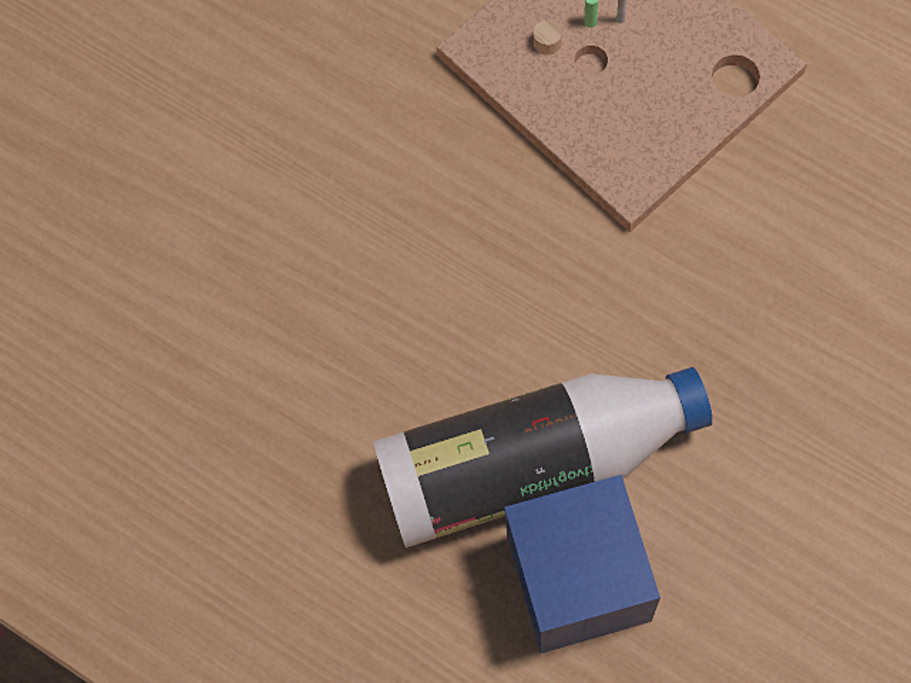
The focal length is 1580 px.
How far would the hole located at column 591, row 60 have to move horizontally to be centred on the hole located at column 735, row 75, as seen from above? About 78 millimeters.
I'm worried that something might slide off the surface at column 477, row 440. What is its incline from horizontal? About 11 degrees.
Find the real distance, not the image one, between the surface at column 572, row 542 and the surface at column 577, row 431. About 55 millimeters.
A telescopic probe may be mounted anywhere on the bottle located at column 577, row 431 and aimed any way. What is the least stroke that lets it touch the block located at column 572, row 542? About 4 millimeters.
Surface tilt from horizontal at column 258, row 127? About 0 degrees.
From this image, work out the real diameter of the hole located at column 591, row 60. About 18 millimeters.
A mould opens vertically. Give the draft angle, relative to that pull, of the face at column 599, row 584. About 90 degrees.
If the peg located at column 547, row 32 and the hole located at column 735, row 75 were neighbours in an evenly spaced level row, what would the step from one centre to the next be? About 103 millimeters.
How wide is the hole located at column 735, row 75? About 26 millimeters.
